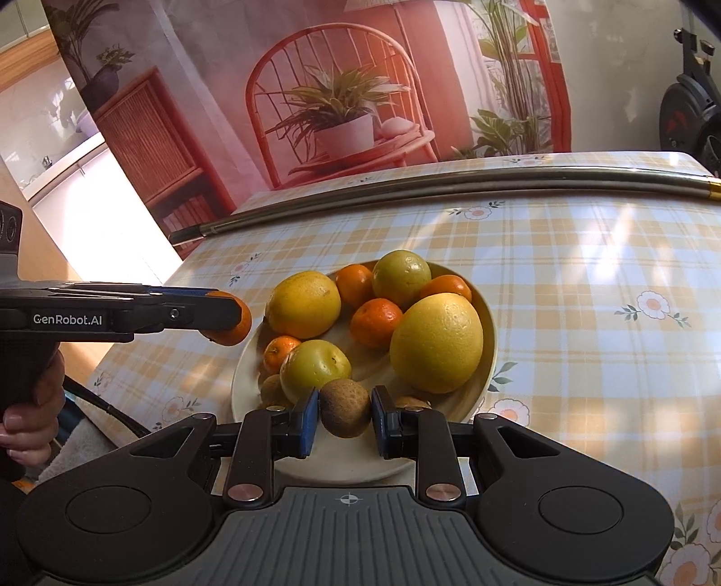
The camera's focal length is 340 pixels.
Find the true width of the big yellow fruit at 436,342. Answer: Width-wise, the big yellow fruit at 436,342 comes in at 2.1 inches.
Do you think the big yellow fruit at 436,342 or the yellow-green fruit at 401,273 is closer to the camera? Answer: Between the yellow-green fruit at 401,273 and the big yellow fruit at 436,342, the nearer to the camera turns out to be the big yellow fruit.
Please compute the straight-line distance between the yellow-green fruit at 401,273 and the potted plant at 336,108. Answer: Measured point to point, the yellow-green fruit at 401,273 and the potted plant at 336,108 are 23.8 inches apart.
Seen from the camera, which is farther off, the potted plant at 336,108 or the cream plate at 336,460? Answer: From the camera's viewpoint, the farther of the potted plant at 336,108 and the cream plate at 336,460 is the potted plant.
